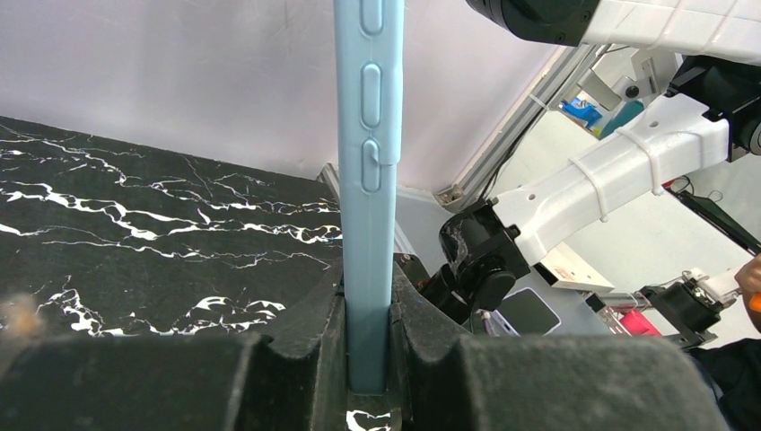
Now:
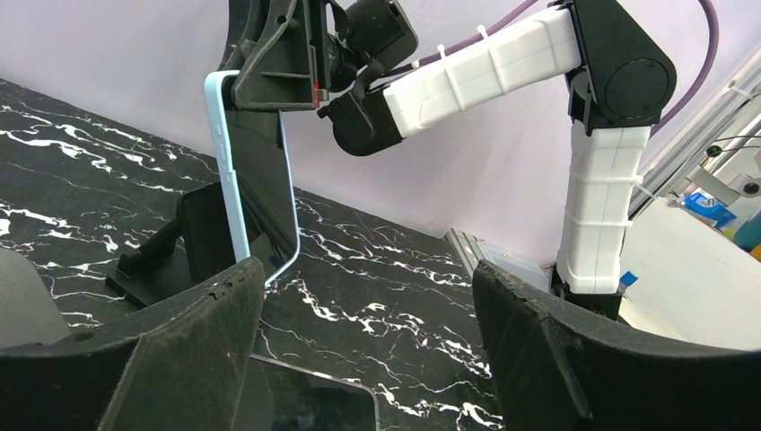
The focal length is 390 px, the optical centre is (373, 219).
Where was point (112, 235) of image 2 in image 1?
out of view
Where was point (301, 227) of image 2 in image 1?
[82, 198]
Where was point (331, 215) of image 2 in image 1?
[143, 169]
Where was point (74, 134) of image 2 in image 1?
out of view
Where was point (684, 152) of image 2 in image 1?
[576, 54]
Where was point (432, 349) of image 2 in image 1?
hidden
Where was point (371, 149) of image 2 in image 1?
moved
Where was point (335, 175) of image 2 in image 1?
[145, 109]
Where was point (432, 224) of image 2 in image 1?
[303, 160]
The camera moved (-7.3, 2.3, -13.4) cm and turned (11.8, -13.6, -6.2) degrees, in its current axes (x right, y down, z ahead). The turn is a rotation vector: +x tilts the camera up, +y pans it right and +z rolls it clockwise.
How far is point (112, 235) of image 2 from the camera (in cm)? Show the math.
In image 1: out of view, so can't triangulate
Depth by eye ~ 36.1 cm
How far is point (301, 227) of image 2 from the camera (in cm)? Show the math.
In image 1: (82, 198)
Lens distortion: small
With the camera's turn undone = (82, 198) rotated by (-11.8, 13.6, 6.2) degrees = (205, 254)
Disparity in x = 205 - 301 = -96 px
Pixels from centre = 205 - 373 = -168 px
Depth = (focal length * move right - pixels from centre * move ahead) / disparity = (390 * (-7.3) - (-168) * (-13.4)) / (-96) = (-2847 - 2251.2) / (-96) = -5098.2 / (-96) = 53.1 cm
